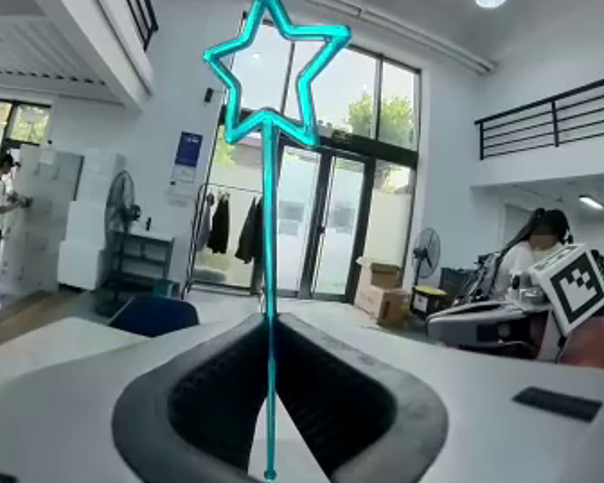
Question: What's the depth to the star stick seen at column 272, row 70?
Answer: 168.4 in

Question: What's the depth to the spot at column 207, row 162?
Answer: 150.7 in

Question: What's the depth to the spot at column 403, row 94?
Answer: 207.6 in

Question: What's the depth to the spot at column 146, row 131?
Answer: 135.6 in

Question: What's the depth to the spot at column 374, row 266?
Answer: 184.0 in

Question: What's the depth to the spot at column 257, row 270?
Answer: 182.3 in

